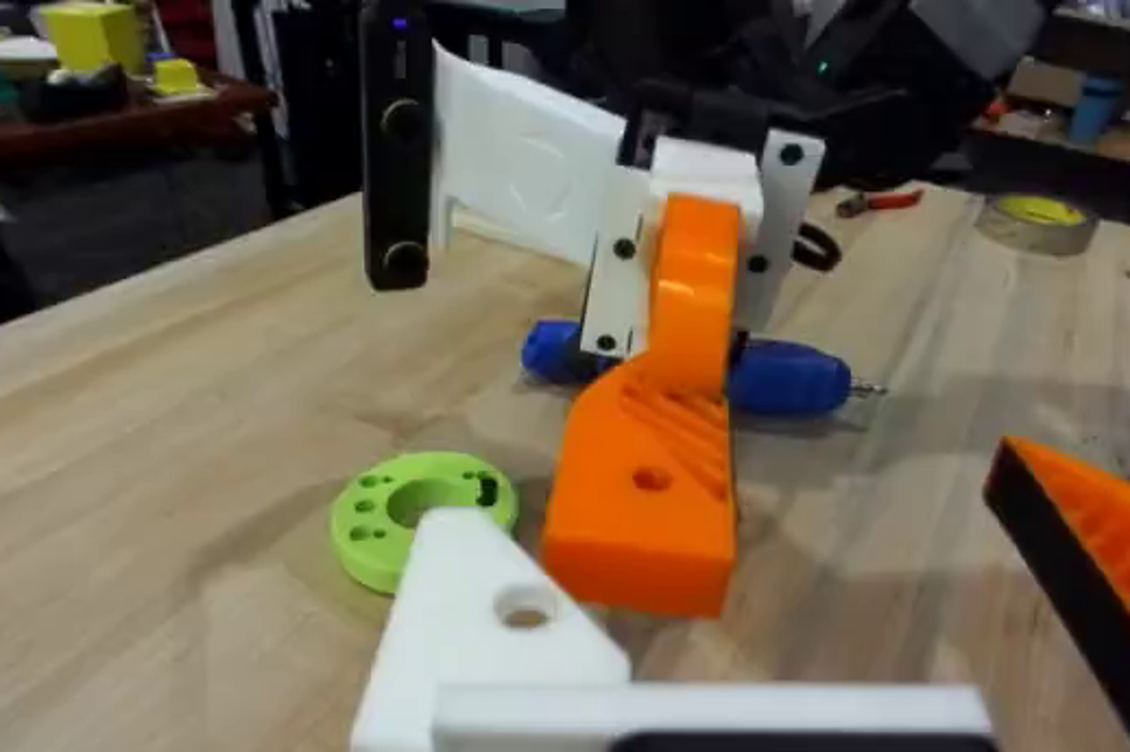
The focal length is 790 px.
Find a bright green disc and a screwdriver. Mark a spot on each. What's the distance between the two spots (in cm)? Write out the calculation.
Bright green disc: pixel (422, 480), depth ~ 40.1 cm
Screwdriver: pixel (790, 382), depth ~ 47.5 cm
Offset in the image plane ~ 20.8 cm
Depth offset = 47.5 - 40.1 = 7.4 cm
Distance = sqrt(offset in the image plane**2 + depth offset**2) = sqrt(20.8**2 + 7.4**2) = 22.1 cm
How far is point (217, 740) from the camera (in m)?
0.300
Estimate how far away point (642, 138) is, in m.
0.262
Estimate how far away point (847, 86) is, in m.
0.328
